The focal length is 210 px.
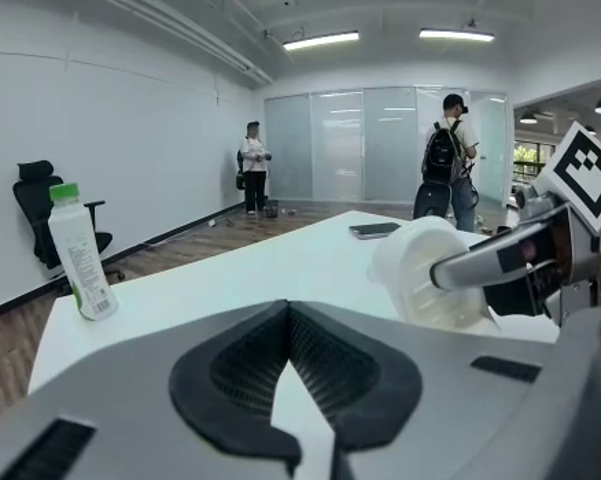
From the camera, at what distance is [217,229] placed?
291.2 cm

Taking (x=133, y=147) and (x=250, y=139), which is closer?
(x=133, y=147)

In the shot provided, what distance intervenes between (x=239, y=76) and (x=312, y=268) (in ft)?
14.954

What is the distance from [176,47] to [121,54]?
93.0 cm

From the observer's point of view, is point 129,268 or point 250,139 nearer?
point 129,268

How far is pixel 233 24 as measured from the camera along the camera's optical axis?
6.694 ft

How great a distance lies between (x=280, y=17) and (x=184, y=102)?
2257 millimetres

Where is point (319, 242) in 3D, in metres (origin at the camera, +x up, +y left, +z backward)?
(-0.005, -0.044, -0.498)

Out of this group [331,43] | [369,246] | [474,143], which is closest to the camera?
[369,246]

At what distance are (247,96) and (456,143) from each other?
13.216ft

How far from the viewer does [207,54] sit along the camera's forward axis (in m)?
2.358

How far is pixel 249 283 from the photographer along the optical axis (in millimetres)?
347

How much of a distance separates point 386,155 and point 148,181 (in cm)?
413.8

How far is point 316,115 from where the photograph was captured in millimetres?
3851

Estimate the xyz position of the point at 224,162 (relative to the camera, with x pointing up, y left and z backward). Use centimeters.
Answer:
(137.2, 137.0, -337.5)

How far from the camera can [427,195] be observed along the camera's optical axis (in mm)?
1644

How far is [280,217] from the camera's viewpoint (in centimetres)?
347.5

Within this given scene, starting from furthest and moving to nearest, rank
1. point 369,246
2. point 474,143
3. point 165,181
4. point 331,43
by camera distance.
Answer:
point 331,43 > point 165,181 > point 474,143 > point 369,246

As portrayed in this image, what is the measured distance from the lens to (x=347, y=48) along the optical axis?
10.114ft

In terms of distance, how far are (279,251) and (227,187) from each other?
353.9cm

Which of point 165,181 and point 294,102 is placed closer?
point 165,181

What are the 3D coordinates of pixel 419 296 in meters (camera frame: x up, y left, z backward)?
(-0.053, -0.104, -0.172)

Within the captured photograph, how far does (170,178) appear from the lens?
238.5cm
